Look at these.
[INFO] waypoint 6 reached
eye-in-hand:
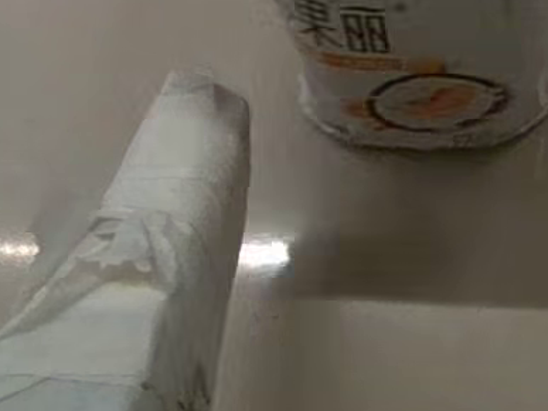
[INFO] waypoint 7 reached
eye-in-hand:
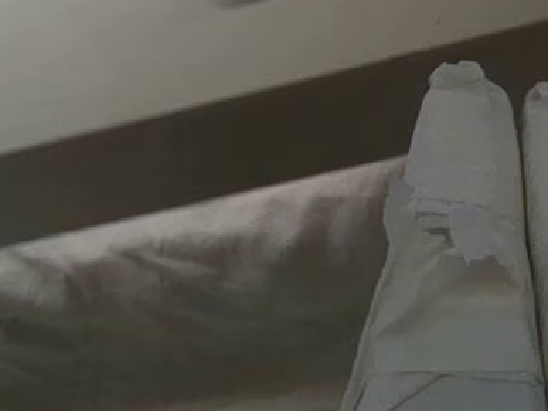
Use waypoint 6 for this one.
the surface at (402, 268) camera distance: 0.151 m.
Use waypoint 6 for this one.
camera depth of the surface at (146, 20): 0.179 m.
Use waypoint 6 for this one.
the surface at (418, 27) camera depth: 0.120 m.
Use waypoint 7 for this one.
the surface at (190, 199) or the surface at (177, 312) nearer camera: The surface at (190, 199).
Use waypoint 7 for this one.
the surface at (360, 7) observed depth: 0.528 m.
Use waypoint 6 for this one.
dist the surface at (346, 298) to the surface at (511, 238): 0.029 m.
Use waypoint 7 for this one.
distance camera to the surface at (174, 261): 0.913 m.
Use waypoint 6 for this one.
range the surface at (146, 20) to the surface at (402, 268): 0.070 m.
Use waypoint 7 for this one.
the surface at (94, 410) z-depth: 1.035 m.
